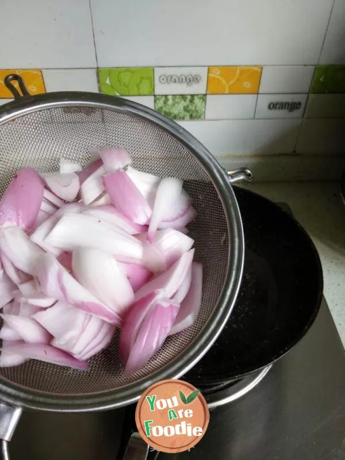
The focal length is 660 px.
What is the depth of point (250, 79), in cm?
54.4
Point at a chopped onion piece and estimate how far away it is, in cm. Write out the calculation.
Location: (93, 237)
Endpoints: (53, 228), (141, 249)
Size in pixels = √((141 - 53)² + (249 - 228)²) = 90 px
Actual size ≈ 6.0 cm
Distance from the camera = focal length × actual size / size in pixels = 660 × 6.0 / 90 = 44.0 cm
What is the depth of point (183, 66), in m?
0.533
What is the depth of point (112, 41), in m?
0.515
